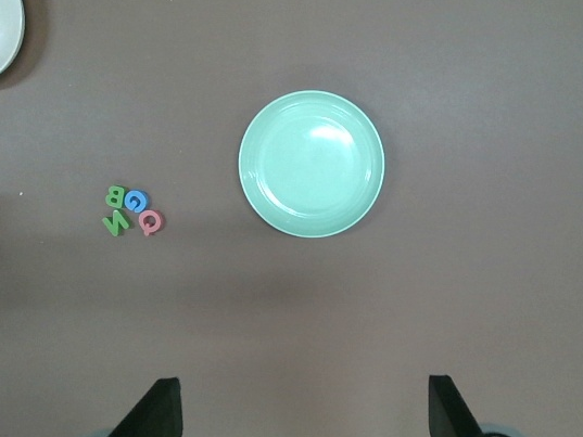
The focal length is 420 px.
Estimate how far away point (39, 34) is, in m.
0.570
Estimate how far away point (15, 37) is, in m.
0.560
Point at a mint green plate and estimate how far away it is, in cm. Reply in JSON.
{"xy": [312, 164], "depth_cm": 59.2}
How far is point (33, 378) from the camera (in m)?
0.666
